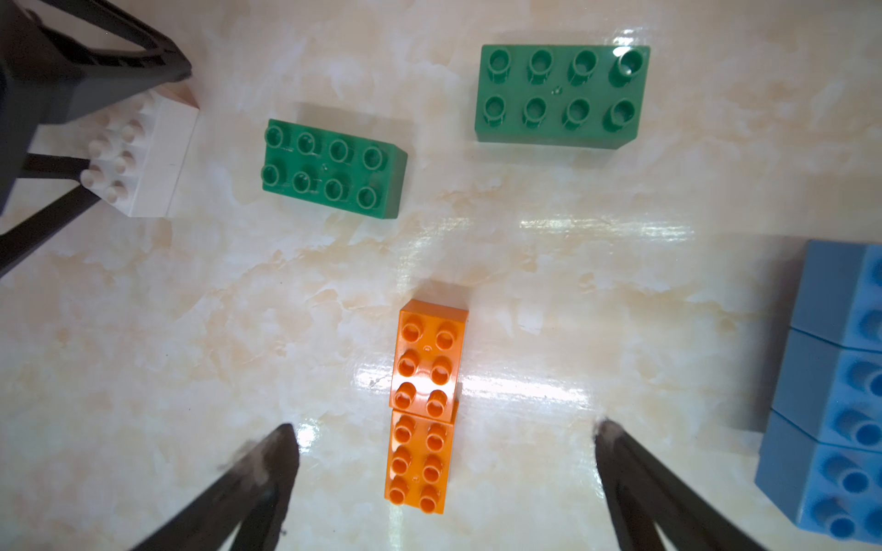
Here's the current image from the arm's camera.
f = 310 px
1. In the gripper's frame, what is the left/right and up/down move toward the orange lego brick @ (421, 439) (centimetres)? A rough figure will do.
1cm left and 5cm down
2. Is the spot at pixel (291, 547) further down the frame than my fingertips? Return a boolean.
true
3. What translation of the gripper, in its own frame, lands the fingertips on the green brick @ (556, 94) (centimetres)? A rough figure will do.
5cm right, 9cm up and 8cm forward
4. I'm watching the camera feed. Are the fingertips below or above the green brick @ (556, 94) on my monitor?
below
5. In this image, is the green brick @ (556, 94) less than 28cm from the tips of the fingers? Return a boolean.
true
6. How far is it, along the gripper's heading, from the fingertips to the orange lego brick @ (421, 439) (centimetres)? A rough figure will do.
about 4cm
